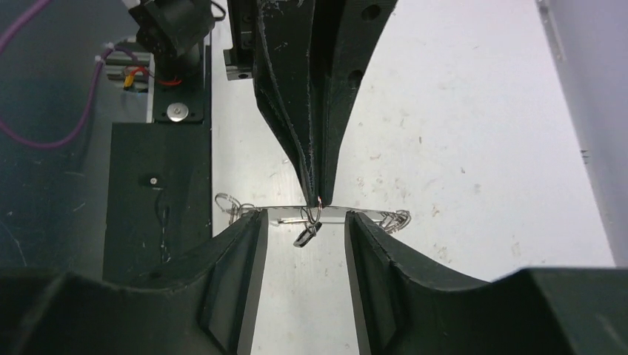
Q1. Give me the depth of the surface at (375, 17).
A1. Around 5.0in.

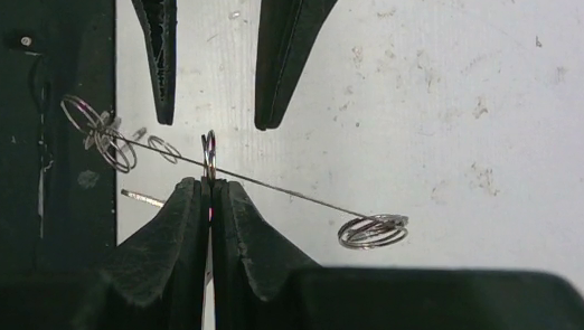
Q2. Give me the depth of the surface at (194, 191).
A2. Around 4.9in.

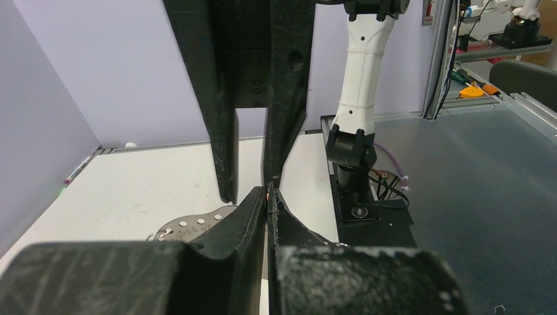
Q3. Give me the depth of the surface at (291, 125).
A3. Around 6.6in.

